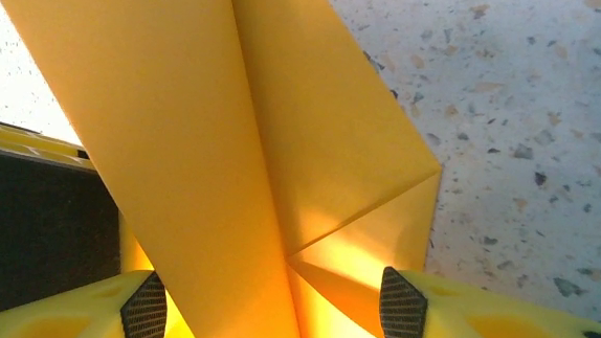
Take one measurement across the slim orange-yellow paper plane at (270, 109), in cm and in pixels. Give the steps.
Actual size ≈ 6.5 cm
Endpoints: (105, 181), (371, 66)
Size in pixels = √((371 − 105)² + (181 − 66)²) = 290 px
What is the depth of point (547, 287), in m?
0.079
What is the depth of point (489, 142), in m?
0.083
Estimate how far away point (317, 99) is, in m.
0.109
